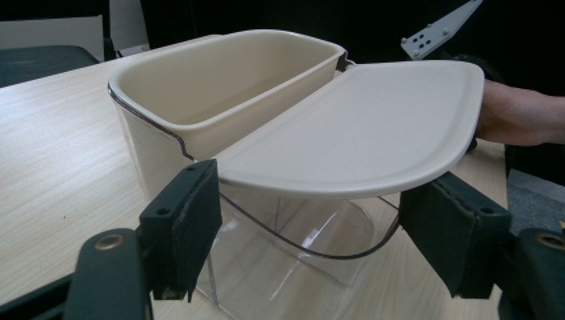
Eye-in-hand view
Prompt: Is the spot at (332, 300) more distant from the camera than 16 cm? Answer yes or no.
Response: Yes.

Prompt: Along the camera's viewing axis, how much farther is the spot at (519, 102) than the spot at (172, 108), in centimeters? Digits only.
Response: 10.7

Prompt: the spot at (460, 204) or the bin located at (220, 74) nearer to camera
Response: spot at (460, 204)

Prompt: does the camera sit more than 150 cm from the spot at (105, 34)
Answer yes or no.
Response: No.

Prompt: Depth of the spot at (277, 286) from the viewer, in centimeters? Digits only.
Response: 20.9

Prompt: I'm wondering how far the spot at (105, 34) is from the spot at (519, 102). Use centimeters. Digits only.
Response: 113.8

